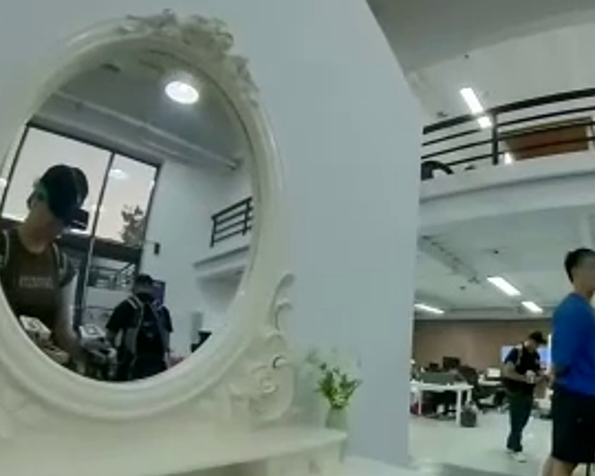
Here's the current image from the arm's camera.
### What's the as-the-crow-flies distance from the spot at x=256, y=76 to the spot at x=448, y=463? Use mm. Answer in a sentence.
From the spot at x=256, y=76 to the spot at x=448, y=463 it is 3313 mm.

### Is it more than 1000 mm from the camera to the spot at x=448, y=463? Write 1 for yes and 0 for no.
1

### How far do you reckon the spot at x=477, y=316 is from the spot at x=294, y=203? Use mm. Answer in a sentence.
As the crow flies, the spot at x=477, y=316 to the spot at x=294, y=203 is 4530 mm.

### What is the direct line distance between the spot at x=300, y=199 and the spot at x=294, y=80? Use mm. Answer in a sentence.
The spot at x=294, y=80 lies at a distance from the spot at x=300, y=199 of about 304 mm.

